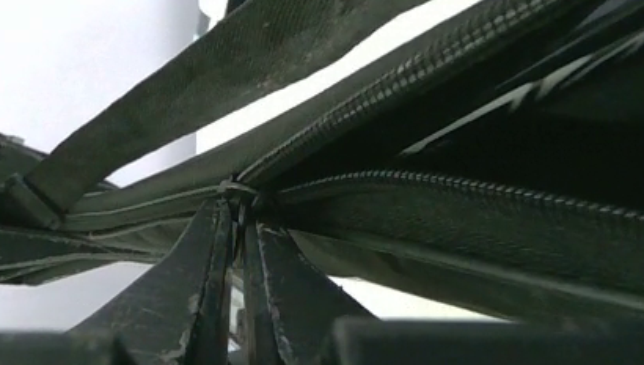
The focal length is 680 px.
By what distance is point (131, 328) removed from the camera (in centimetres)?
7.8

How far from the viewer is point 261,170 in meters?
0.144

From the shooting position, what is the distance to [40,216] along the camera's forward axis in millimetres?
248

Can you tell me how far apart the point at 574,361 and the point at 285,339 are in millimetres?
45

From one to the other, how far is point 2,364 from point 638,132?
14.1cm

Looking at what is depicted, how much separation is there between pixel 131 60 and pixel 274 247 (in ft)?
2.390

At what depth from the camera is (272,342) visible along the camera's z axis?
0.254 feet

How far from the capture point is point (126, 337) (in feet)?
0.246

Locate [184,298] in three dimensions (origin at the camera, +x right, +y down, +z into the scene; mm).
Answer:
(-18, 15, 89)

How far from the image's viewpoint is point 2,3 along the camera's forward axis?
695mm

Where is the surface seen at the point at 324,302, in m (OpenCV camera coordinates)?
(0.000, 0.015, 0.090)

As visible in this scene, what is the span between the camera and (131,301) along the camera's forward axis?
8.8cm

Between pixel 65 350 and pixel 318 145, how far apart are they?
0.105m

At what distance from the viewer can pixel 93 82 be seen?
30.39 inches

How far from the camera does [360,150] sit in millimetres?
140

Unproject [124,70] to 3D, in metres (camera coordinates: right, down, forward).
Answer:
(-0.236, -0.134, 0.788)
